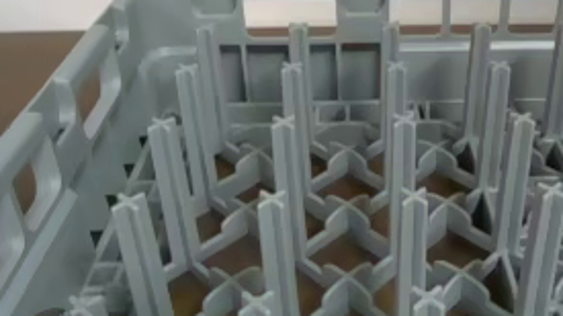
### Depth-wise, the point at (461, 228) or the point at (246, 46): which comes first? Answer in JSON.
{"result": "point at (461, 228)"}

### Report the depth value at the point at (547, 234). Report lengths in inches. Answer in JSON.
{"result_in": 10.3}

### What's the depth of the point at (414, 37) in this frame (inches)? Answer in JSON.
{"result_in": 17.4}

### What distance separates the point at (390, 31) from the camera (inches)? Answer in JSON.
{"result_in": 16.4}

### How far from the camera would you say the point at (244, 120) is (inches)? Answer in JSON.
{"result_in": 18.2}

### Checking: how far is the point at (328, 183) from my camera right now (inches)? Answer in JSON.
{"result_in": 15.6}

